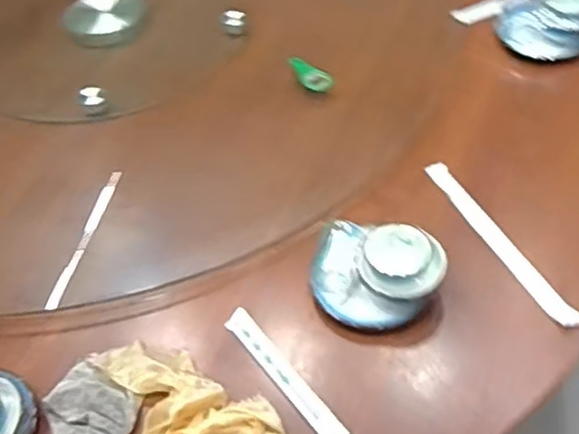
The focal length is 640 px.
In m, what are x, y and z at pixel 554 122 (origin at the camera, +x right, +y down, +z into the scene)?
(0.416, -0.149, 0.990)

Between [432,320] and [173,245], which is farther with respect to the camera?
[173,245]

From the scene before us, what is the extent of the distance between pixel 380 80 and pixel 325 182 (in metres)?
0.260

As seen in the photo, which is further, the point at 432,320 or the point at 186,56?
the point at 186,56

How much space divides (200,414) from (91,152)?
0.517 metres

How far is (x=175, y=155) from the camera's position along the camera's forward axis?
3.358 ft

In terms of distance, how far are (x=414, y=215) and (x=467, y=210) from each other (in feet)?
0.247

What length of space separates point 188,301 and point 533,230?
469mm

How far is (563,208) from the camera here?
34.28 inches

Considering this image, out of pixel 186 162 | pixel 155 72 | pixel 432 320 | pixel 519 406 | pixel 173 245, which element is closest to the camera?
pixel 519 406

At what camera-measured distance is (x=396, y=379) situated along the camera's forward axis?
2.418 ft

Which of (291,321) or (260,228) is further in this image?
(260,228)

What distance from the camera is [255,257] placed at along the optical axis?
0.885 meters

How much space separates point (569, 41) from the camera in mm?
1062

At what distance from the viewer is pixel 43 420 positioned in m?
0.747

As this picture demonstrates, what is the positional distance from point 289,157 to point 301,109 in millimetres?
120

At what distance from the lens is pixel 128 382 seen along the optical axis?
2.472 ft

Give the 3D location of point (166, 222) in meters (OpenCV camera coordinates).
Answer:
(-0.177, 0.008, 0.939)

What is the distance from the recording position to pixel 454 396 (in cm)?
70.8

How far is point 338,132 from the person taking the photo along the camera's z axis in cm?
102.2

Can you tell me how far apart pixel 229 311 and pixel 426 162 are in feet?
1.213

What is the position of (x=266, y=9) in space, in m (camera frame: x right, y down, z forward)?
(-0.043, -0.406, 1.264)

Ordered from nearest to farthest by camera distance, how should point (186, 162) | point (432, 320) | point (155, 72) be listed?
point (432, 320), point (186, 162), point (155, 72)
